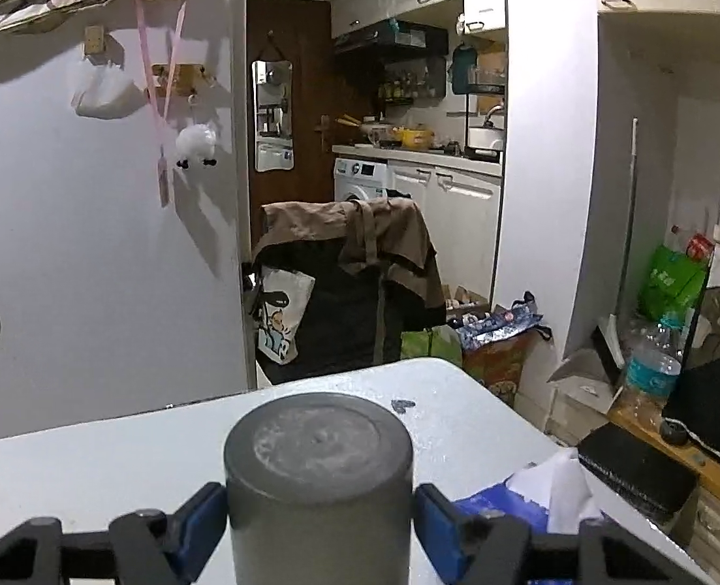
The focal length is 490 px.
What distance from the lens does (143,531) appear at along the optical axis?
77 millimetres

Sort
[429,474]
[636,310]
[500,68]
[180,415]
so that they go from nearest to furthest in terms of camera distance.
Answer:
[429,474]
[180,415]
[636,310]
[500,68]

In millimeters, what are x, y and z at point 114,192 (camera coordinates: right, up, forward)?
(-489, 220, 885)

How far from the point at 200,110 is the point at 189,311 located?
17.24 inches

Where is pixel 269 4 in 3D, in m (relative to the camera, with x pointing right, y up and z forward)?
(-0.537, 1.901, 2.730)

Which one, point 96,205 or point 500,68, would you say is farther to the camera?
point 500,68

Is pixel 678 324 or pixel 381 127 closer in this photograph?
pixel 678 324

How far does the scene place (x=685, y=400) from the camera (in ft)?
3.899

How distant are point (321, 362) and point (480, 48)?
5.867 feet

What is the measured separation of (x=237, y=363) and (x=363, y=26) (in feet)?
7.569

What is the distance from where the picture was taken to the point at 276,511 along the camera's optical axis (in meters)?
0.101

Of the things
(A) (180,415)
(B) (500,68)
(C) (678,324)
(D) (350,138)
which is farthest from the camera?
(D) (350,138)

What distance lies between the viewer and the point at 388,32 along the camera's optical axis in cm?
243.2

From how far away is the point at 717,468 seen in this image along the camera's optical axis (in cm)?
103.0

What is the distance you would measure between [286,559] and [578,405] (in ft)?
5.150

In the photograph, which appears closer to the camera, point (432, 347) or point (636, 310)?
point (432, 347)

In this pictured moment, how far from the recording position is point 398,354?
4.179 ft

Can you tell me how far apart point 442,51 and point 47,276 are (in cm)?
246.8

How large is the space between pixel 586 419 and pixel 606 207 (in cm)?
68.5

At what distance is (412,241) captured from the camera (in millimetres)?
1158

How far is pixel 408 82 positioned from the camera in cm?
291.8

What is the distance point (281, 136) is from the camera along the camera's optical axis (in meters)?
3.075

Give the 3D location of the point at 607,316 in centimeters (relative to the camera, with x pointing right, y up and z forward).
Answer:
(85.5, -5.3, 152.6)
